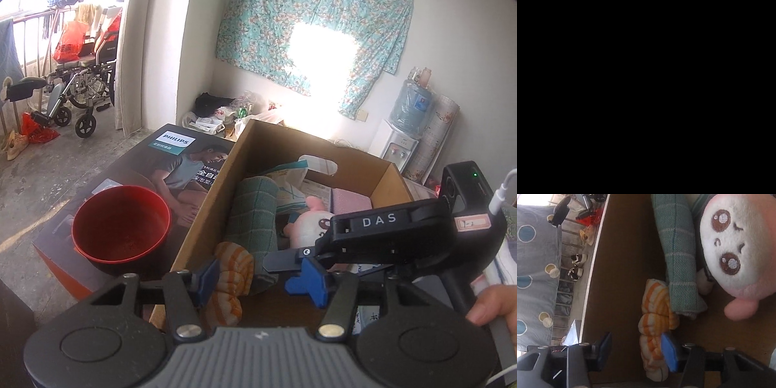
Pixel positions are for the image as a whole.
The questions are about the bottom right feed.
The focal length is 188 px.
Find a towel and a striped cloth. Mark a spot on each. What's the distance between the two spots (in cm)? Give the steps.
Towel: pixel (677, 247), depth ≈ 20.4 cm
Striped cloth: pixel (655, 325), depth ≈ 21.8 cm
Difference across the image ≈ 9.3 cm
Depth difference = 21.8 − 20.4 = 1.4 cm
Distance = √(difference across the image² + depth difference²) = √(9.3² + 1.4²) = 9.4 cm
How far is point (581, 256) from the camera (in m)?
2.144
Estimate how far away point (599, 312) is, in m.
0.226
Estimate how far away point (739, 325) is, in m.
0.185
